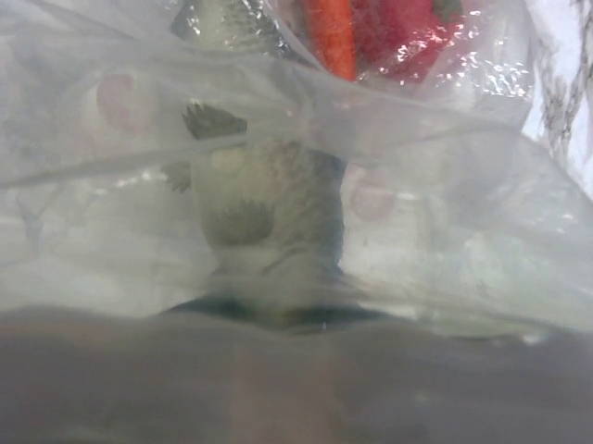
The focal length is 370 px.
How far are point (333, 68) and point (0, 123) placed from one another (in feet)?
0.640

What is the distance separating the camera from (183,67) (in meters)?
0.211

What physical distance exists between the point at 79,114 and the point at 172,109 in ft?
0.163

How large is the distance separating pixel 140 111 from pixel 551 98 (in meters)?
0.334

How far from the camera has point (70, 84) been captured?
196 millimetres

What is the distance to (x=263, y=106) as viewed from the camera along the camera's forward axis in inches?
9.01

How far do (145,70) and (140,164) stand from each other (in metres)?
0.054

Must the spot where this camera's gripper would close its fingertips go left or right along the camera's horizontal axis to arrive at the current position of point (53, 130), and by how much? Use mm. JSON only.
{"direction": "left", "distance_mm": 128}

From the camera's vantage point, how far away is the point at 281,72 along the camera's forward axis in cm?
23.3

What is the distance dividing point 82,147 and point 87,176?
0.054 ft

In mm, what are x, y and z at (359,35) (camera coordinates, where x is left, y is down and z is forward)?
(-41, -129, 246)

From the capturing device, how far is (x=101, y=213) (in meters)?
0.200

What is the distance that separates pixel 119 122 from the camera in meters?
0.203

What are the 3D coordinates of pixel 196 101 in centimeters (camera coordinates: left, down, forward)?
(6.1, -7.3, 21.5)

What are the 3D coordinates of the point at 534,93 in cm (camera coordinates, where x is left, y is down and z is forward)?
(-20.1, -11.2, 30.8)

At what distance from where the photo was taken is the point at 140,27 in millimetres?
199

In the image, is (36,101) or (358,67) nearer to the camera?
(36,101)

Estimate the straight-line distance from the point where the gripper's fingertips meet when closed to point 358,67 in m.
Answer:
0.169

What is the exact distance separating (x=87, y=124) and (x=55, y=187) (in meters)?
0.039

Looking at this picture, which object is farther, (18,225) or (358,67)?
(358,67)

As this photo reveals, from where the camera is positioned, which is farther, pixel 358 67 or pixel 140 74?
pixel 358 67

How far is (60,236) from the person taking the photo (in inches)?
7.53

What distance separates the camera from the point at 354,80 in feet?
0.824

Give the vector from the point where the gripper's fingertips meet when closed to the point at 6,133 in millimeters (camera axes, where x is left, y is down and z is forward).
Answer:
(151, -68, 43)
